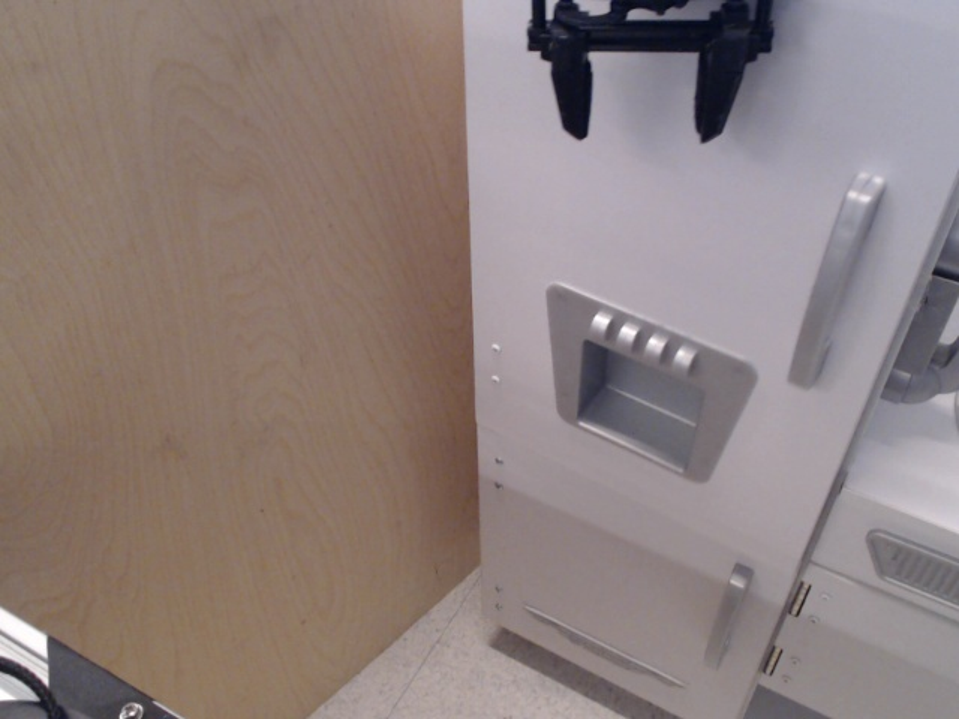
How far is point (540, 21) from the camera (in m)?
0.382
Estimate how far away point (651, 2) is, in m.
0.359
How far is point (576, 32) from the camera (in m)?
0.374
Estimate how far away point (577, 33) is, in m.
0.377
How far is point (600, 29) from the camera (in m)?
0.379
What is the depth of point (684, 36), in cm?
37.6
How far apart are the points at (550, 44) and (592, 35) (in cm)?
1.8
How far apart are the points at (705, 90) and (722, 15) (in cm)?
3.1
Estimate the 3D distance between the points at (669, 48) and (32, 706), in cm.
33.1
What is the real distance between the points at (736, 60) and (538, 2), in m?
0.084
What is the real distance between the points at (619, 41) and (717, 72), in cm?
4.2
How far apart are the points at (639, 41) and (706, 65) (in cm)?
3.5
